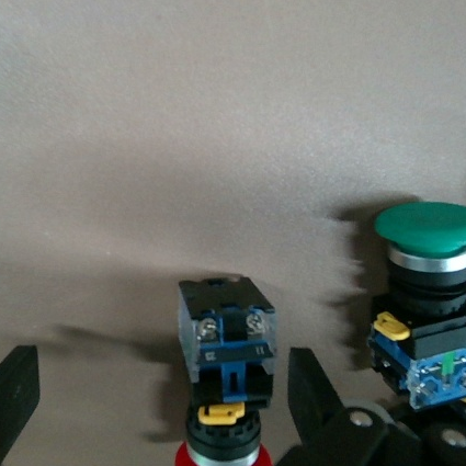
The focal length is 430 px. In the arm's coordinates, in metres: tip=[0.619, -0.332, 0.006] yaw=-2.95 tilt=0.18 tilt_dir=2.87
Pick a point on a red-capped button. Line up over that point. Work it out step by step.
Red-capped button: pixel (228, 368)
Going straight down, the gripper lands at: (161, 357)
Error right in the picture ≈ 0.020 m
Error up in the picture ≈ 0.012 m (measured in the arm's xy plane; from this camera angle, the point appears below the landing spot)
Picture right, in the arm's axes = (cos(yaw), sin(yaw)) = (cos(-2.95), sin(-2.95)) = (-0.982, -0.190)
Picture up, in the arm's axes = (-sin(yaw), cos(yaw)) = (0.190, -0.982)
Move = error right * picture right + error up * picture up = 0.020 * (-0.982, -0.190) + 0.012 * (0.190, -0.982) = (-0.017, -0.016) m
Goal = tip + move = (0.619, -0.332) + (-0.017, -0.016) = (0.602, -0.348) m
Length of the move = sqrt((-0.017)^2 + (-0.016)^2) = 0.023 m
Lined up already (within 0.02 m)? 0.023 >= 0.02, so no
